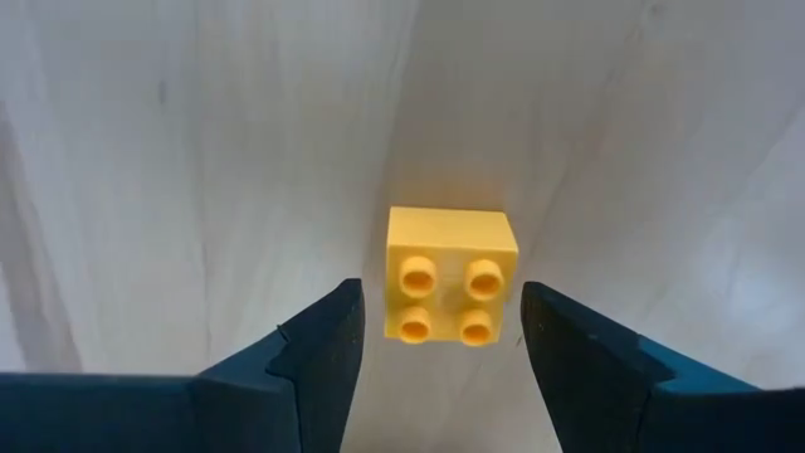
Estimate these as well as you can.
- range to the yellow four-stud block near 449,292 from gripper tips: 0.008 m
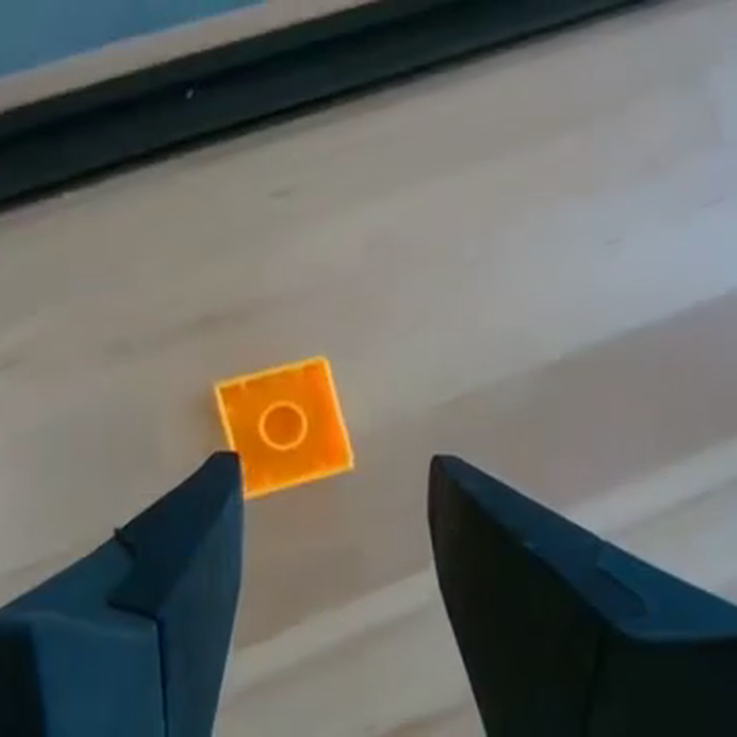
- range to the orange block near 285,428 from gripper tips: 0.083 m
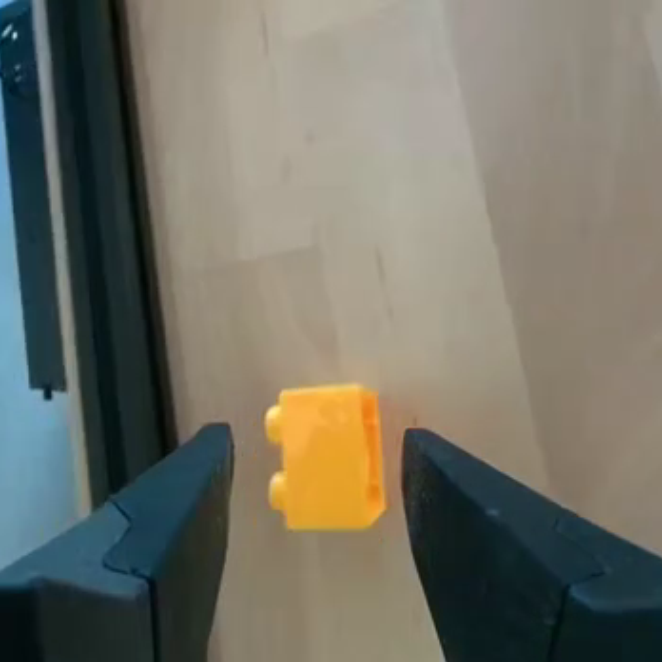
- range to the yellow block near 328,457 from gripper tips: 0.031 m
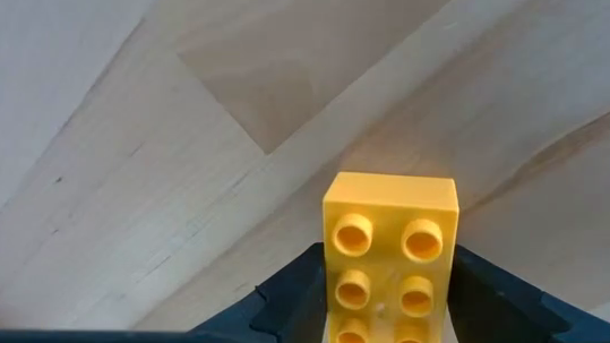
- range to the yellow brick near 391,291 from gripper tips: 0.020 m
